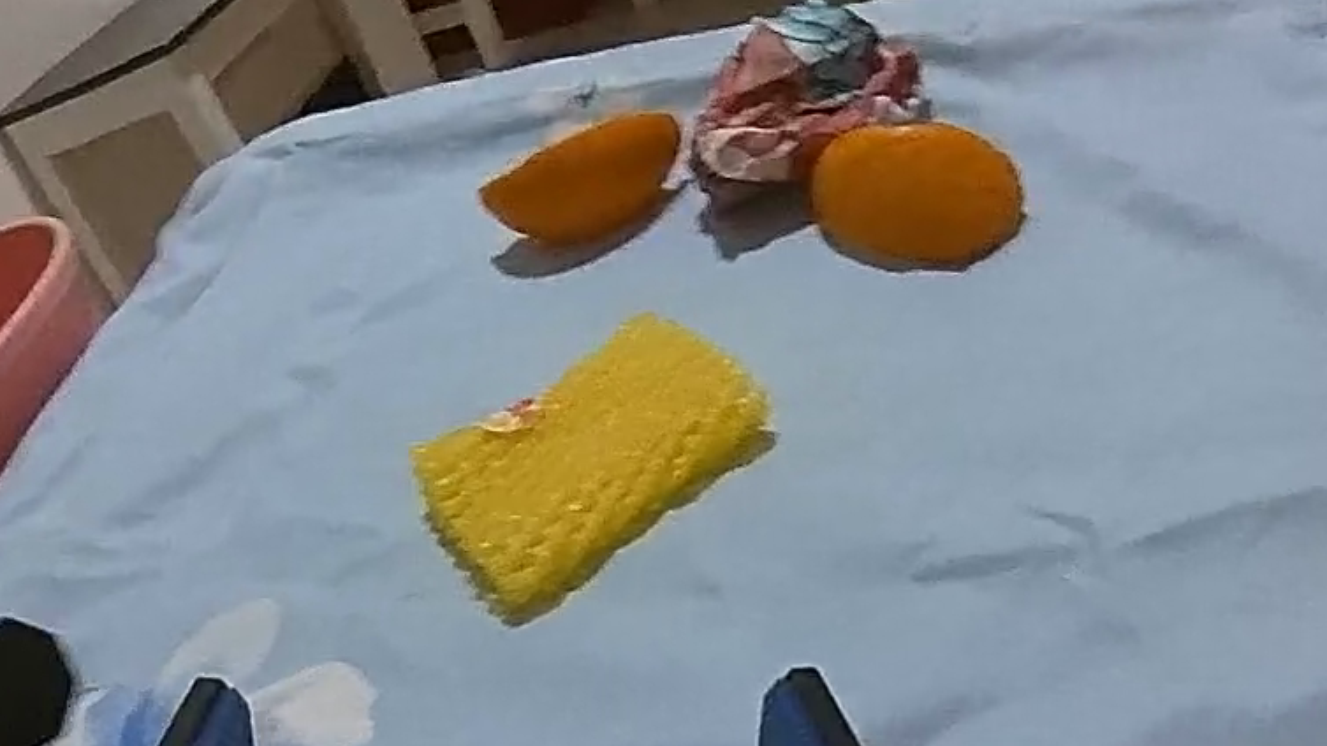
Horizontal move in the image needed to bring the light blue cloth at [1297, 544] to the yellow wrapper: left.
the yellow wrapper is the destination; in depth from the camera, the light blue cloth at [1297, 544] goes farther
